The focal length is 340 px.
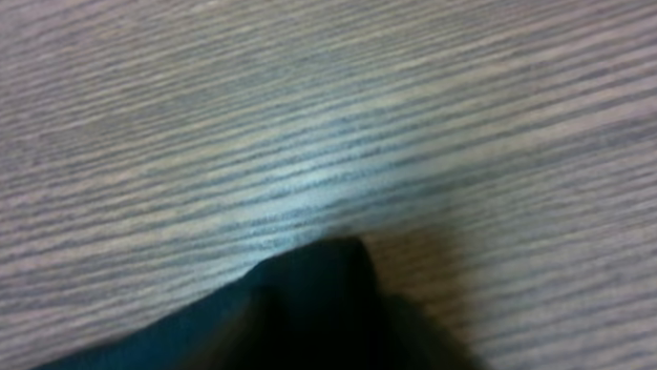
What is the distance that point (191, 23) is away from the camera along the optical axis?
12.2 centimetres

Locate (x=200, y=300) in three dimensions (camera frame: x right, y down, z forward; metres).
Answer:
(-0.039, 0.035, 0.104)

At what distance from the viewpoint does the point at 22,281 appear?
0.359ft

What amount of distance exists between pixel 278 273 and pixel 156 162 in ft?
0.18

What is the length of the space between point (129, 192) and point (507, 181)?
0.394 ft

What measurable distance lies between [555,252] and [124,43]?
15.9 cm

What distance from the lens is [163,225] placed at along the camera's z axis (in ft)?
0.36

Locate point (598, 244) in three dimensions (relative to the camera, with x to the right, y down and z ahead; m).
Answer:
(0.077, 0.017, 0.097)

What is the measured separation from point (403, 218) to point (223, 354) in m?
0.06

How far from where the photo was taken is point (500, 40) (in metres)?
0.11

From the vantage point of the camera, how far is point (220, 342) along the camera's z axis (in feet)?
0.21

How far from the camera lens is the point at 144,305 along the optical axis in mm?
105

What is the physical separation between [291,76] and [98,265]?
0.289 feet

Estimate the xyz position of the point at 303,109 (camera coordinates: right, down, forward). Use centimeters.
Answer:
(-0.8, -2.5, 11.2)

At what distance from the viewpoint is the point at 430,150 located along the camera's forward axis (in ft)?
0.35

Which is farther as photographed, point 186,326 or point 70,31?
point 70,31

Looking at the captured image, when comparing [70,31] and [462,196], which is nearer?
[462,196]

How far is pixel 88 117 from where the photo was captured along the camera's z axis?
0.12 meters

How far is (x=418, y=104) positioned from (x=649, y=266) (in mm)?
79

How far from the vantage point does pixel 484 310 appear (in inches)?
3.79
